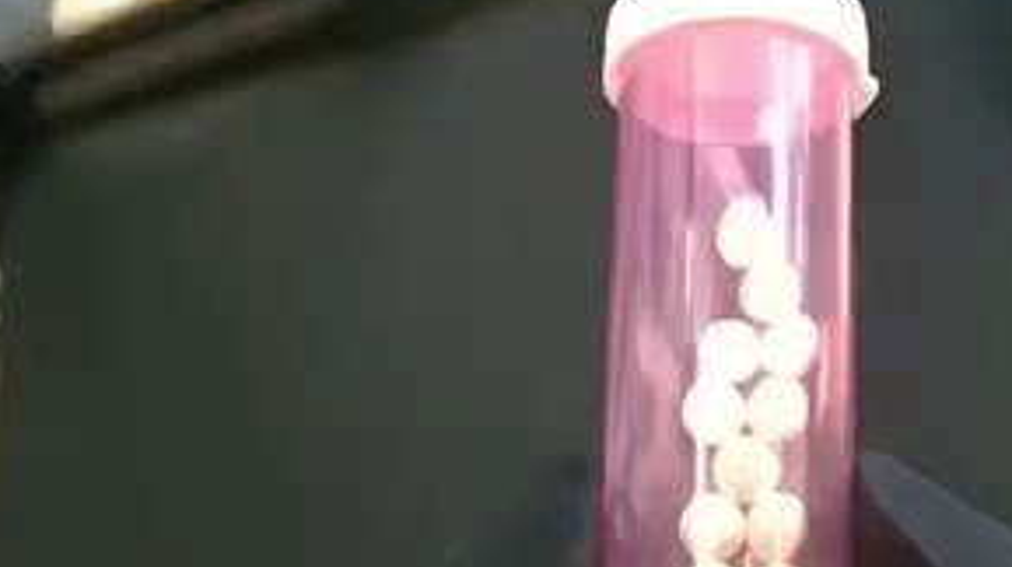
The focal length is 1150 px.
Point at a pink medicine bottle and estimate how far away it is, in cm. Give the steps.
Position in the image: (737, 82)
Endpoints: (609, 305), (847, 306)
Span in pixels = sqrt((847 - 609)^2 + (306 - 305)^2) = 238 px
Physical span: about 2.1 cm
Distance = focal length * physical span / span in pixels = 1150 * 2.1 / 238 = 10.1 cm
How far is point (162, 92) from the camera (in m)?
0.612
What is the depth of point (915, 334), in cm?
40.0
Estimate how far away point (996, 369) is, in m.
0.384
